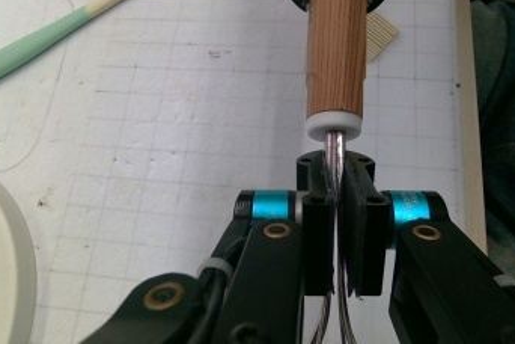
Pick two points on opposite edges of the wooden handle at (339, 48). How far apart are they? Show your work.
Physical size ≈ 1.6 cm
Opposite edges: (309, 48), (365, 49)
Size in the image = √((365 − 309)² + (49 − 48)²) = 56 px
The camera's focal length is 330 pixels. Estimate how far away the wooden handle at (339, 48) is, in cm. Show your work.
Depth = focal length × physical size / size in the image = 330 × 1.6 / 56 = 9.4 cm
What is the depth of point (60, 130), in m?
0.216
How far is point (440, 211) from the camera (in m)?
0.079
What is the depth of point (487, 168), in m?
0.283
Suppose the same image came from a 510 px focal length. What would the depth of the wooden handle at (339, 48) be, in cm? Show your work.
Depth = focal length × physical size / size in the image = 510 × 1.6 / 56 = 14.6 cm
